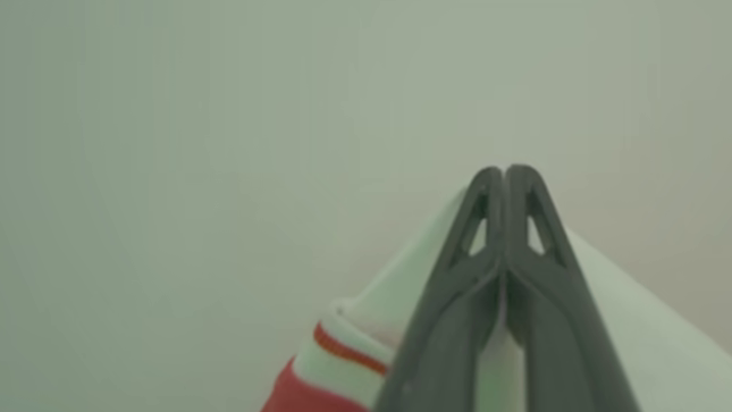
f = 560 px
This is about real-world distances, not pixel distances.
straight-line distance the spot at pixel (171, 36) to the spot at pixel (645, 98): 22.7 cm
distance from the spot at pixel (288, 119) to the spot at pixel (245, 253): 6.6 cm
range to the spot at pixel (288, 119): 26.2 cm
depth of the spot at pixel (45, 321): 24.5 cm
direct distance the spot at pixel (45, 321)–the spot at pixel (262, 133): 11.1 cm
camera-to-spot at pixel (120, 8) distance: 24.7 cm
